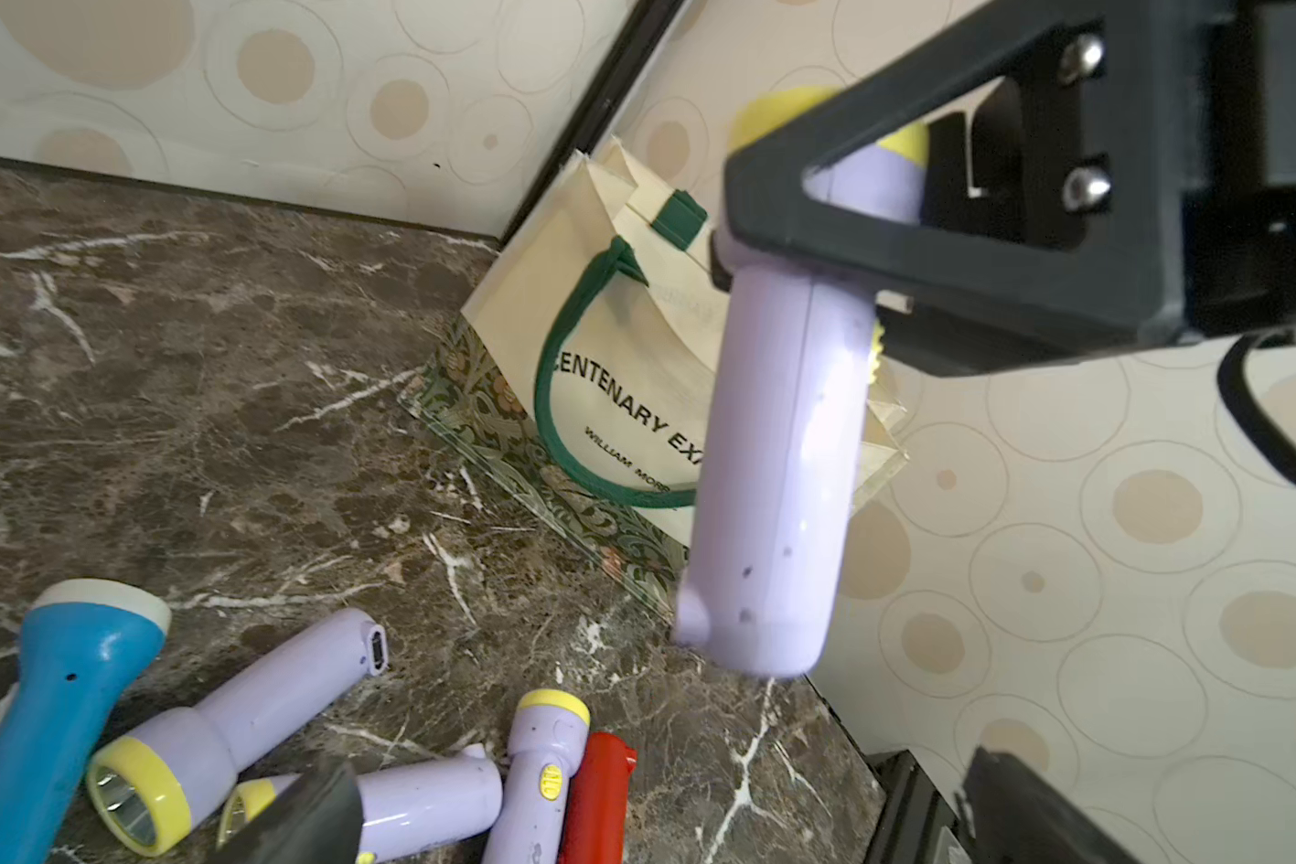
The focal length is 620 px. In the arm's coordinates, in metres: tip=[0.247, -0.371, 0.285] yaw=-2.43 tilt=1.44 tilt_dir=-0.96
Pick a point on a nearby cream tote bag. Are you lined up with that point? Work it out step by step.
Nearby cream tote bag: at (515, 330)
Where the gripper would land if it went straight down: below the picture
Error right in the picture: about -0.019 m
Error up in the picture: about 0.356 m
Picture right, in the arm's axes = (cos(yaw), sin(yaw)) = (cos(-2.43), sin(-2.43)) = (-0.757, -0.653)
Picture up, in the arm's axes = (-sin(yaw), cos(yaw)) = (0.653, -0.757)
Move = error right * picture right + error up * picture up = -0.019 * (-0.757, -0.653) + 0.356 * (0.653, -0.757) = (0.247, -0.257) m
Target = tip + move = (0.247, -0.371) + (0.247, -0.257) = (0.494, -0.628) m
Length of the move = sqrt(0.247^2 + (-0.257)^2) = 0.356 m
Lined up (within 0.02 m)? 0.356 >= 0.02, so no
